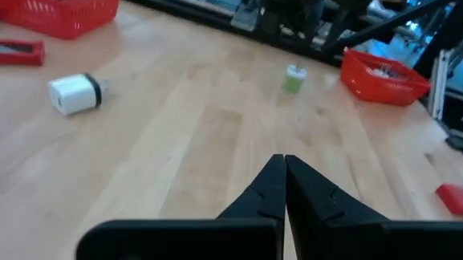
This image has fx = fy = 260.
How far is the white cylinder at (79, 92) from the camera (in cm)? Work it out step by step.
Real size ~ 3.5 cm
Edge pixels: (75, 74), (84, 110)
Size in the image = sqrt((84 - 75)**2 + (110 - 74)**2) = 37 px
Distance = focal length * real size / size in the image = 260 * 3.5 / 37 = 24.6 cm
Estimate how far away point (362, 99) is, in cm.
47.9
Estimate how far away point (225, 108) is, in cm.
33.2
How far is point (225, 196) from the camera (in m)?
0.228
